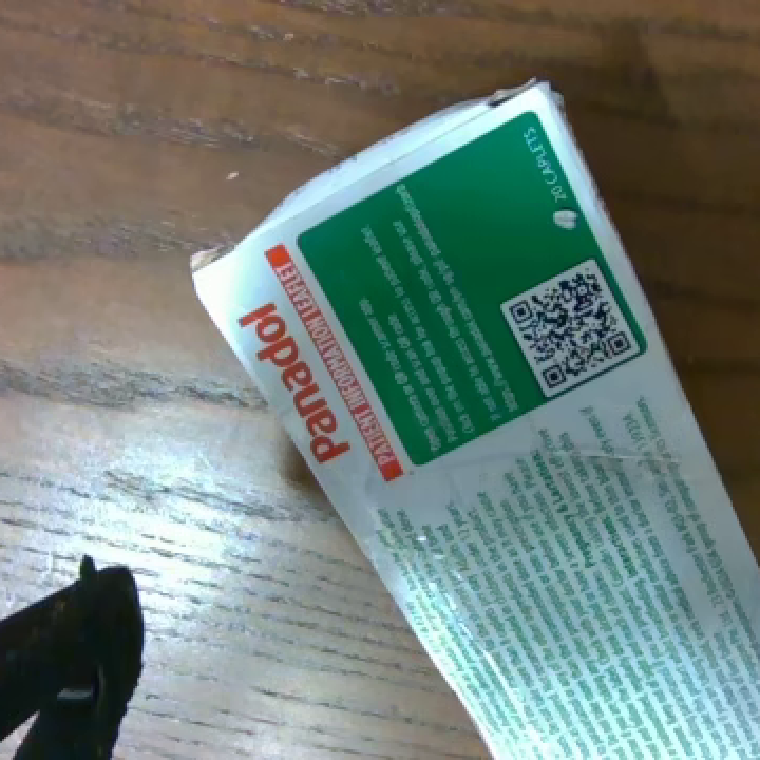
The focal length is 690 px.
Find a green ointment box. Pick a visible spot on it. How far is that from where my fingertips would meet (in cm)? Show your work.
Where the fingertips would meet: pixel (471, 629), depth: about 9.5 cm
Green ointment box: pixel (429, 309), depth: about 8.6 cm
Ahead = object depth - fingertip depth = 8.6 - 9.5 = -0.9 cm
Right of the fingertips: about -0.5 cm
Down from the fingertips: about -4.3 cm
Total distance = sqrt(ahead^2 + right^2 + down^2) = sqrt((-0.9)^2 + (-0.5)^2 + (-4.3)^2) = 4.4 cm
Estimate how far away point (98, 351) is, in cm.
12.0
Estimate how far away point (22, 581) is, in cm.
13.0
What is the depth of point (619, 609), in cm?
9.2
